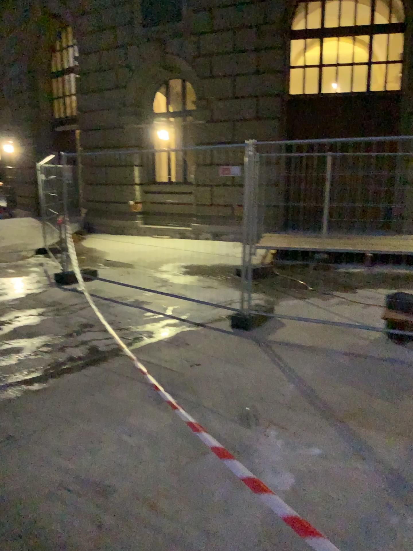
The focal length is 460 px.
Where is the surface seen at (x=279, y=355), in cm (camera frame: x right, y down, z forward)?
(67, 78, 417)

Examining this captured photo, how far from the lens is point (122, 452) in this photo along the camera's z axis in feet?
8.63

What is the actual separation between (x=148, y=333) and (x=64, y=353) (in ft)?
3.03

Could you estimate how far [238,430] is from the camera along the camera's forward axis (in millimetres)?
2879

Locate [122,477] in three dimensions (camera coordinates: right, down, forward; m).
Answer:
(-0.43, 1.09, 2.39)

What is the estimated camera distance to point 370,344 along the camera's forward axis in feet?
14.4

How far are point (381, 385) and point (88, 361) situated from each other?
242 cm

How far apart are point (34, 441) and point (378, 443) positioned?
2.07 metres

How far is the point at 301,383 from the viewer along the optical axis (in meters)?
3.59

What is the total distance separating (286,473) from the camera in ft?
8.02

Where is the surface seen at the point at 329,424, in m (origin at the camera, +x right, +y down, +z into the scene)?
(0.80, 1.00, 2.97)

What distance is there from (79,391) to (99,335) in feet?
4.16

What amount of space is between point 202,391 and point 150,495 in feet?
3.98

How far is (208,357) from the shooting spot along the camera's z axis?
4.13 meters

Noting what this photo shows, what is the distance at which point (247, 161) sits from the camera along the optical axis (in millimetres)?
4668

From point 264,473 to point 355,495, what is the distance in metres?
0.46

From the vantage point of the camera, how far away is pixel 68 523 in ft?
6.82

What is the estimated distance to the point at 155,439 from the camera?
9.12ft
